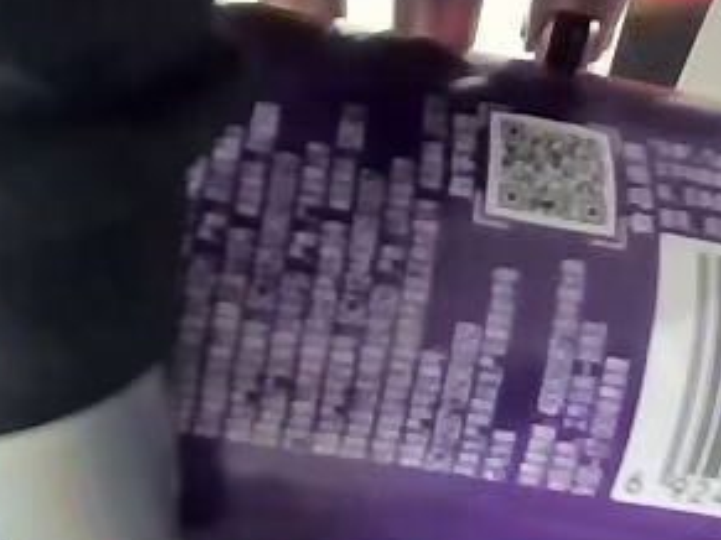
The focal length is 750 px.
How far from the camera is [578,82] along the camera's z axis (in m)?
0.107

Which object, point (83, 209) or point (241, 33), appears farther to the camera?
point (241, 33)

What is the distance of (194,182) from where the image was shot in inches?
3.32

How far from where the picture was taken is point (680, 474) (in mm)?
95

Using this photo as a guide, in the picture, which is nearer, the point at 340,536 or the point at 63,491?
the point at 63,491

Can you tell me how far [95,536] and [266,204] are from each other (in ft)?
0.133

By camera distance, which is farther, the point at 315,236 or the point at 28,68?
the point at 315,236

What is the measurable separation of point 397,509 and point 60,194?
5.9cm

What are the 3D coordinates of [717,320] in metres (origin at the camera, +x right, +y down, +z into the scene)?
(0.044, 0.006, 0.096)

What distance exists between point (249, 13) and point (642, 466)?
0.254 ft

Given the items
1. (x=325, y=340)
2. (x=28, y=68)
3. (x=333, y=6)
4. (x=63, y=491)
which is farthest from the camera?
(x=333, y=6)

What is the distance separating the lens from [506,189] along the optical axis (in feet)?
0.314

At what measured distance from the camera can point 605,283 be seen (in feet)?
0.309

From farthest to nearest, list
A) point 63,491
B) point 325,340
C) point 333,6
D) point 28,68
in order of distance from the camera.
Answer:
point 333,6, point 325,340, point 63,491, point 28,68

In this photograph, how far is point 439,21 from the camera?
13.3 centimetres

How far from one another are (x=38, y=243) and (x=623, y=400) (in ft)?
0.231

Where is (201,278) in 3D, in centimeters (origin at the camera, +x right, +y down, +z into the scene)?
(-1.9, 0.1, 8.7)

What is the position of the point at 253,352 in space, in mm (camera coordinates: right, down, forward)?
(-13, 10, 88)

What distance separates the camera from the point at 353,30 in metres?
0.105

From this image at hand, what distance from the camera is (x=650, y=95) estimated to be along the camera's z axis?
11.1 cm

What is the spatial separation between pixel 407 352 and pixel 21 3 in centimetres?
5.9

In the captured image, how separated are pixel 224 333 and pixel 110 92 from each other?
1.65 inches

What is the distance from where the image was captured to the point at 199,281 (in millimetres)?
87
